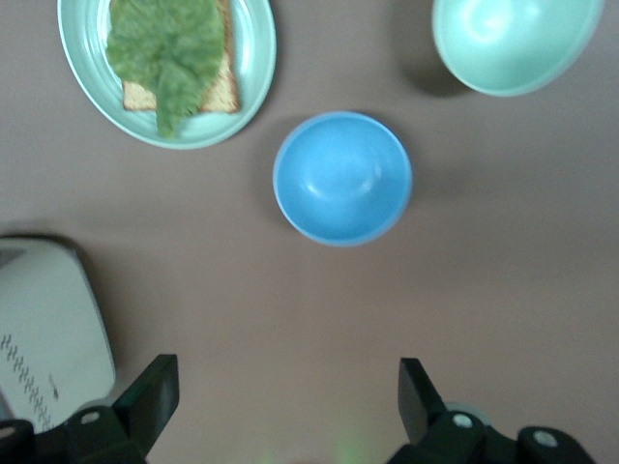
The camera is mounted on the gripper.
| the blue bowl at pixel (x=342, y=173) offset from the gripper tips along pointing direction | 262 mm |
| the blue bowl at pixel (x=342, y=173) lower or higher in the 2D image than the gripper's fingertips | higher |
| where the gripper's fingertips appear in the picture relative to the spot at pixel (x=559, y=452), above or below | above |
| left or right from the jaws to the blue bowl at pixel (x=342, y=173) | right |
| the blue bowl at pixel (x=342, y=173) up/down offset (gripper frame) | up by 109 mm |
